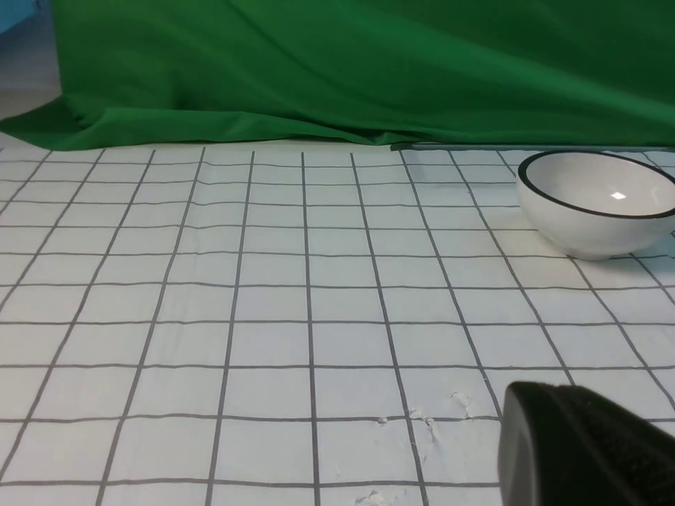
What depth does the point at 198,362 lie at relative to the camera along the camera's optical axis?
34.8 centimetres

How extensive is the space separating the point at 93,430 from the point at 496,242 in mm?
310

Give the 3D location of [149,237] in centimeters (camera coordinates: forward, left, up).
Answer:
(46.4, 13.9, 1.2)

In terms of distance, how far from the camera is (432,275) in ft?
1.439

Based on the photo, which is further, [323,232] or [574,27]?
[574,27]

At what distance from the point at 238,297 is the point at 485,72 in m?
0.363

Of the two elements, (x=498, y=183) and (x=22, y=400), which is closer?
(x=22, y=400)

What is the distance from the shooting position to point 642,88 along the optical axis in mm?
646

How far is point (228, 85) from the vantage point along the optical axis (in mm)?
626

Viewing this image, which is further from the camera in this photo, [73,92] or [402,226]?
[73,92]

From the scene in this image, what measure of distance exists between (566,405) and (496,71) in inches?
22.38

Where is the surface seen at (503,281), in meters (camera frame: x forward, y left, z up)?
(0.436, -0.113, -0.019)

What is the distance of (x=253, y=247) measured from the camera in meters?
0.459

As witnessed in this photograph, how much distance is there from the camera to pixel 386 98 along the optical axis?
63.2 centimetres

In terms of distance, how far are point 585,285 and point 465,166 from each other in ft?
0.655

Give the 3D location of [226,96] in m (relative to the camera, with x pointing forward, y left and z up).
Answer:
(0.630, 0.111, 0.156)

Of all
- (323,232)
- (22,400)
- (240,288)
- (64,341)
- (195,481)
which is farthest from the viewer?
(323,232)

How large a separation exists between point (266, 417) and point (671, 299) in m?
0.281

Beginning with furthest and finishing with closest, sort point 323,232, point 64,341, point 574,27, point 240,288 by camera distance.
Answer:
point 574,27 → point 323,232 → point 240,288 → point 64,341

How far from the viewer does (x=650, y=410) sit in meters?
0.336

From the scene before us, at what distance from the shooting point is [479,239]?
1.589ft

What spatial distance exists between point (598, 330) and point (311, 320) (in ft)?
0.570

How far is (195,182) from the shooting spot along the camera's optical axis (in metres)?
0.547
